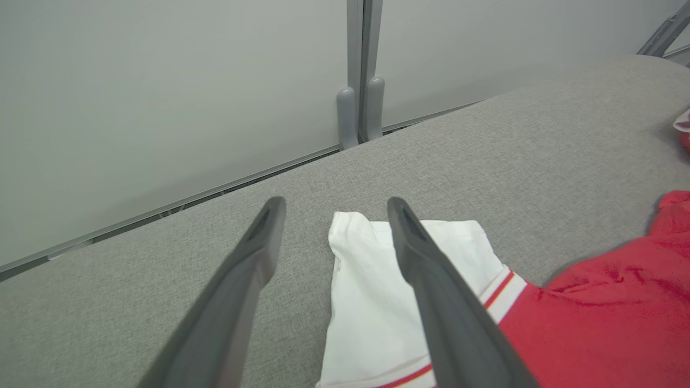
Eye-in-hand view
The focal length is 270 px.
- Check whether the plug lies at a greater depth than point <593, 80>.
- I'd need a view that shows the plug, and this one doesn't.
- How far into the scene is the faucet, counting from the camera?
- I don't see any faucet in this image.
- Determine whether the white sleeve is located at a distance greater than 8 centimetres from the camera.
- yes
